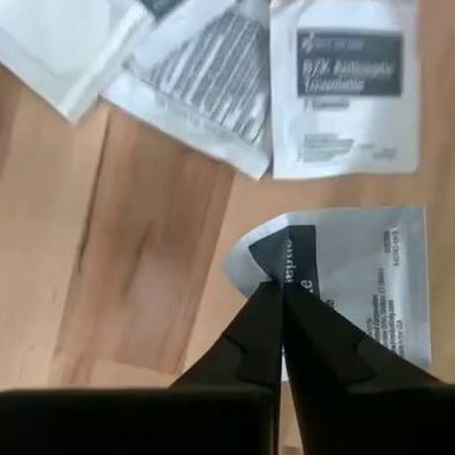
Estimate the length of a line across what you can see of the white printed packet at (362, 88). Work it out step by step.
Real span: about 5.0 cm
Edges: (272, 90), (420, 87)
Span in pixels = sqrt((420 - 272)^2 + (90 - 87)^2) = 148 px
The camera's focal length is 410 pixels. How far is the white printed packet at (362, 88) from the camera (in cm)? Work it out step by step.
Distance from the camera = focal length * real span / span in pixels = 410 * 5.0 / 148 = 13.9 cm
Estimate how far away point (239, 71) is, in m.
0.129
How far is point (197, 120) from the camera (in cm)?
13.0
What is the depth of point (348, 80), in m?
0.133
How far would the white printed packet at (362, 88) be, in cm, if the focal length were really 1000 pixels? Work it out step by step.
Distance from the camera = focal length * real span / span in pixels = 1000 * 5.0 / 148 = 33.8 cm
